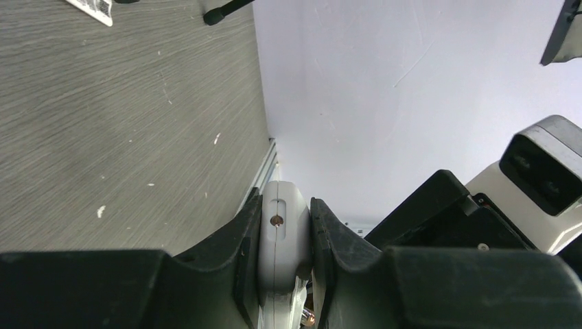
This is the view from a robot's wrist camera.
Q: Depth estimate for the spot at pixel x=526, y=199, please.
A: About 18.1 centimetres
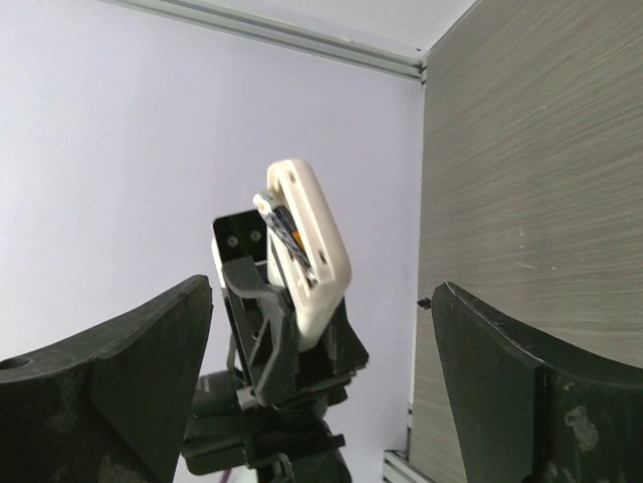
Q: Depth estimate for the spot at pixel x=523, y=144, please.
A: About 51.5 centimetres
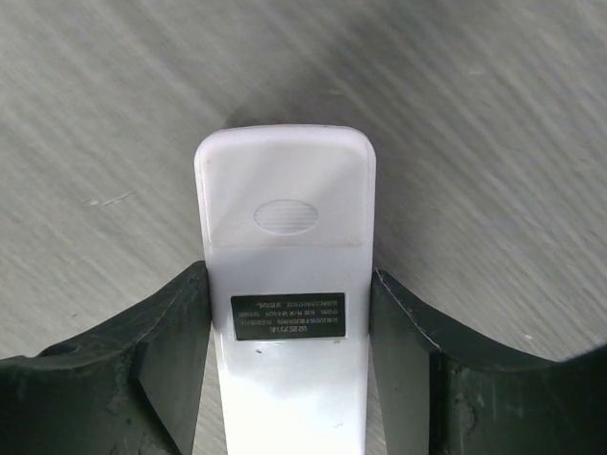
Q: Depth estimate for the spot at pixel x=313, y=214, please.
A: About 12.2 centimetres
